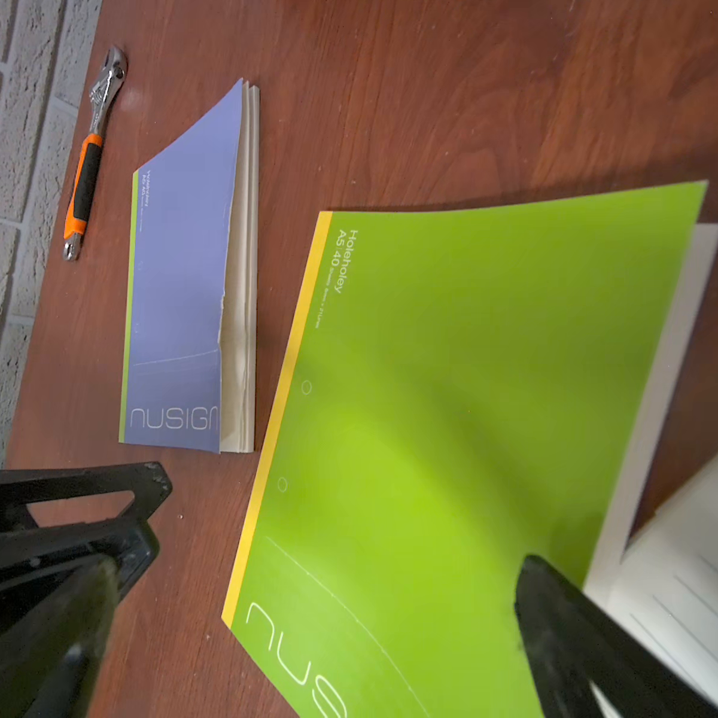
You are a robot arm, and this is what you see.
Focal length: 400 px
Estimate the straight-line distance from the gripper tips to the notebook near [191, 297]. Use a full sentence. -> The separation between the fingertips and the notebook near [191, 297] measures 0.202 m.
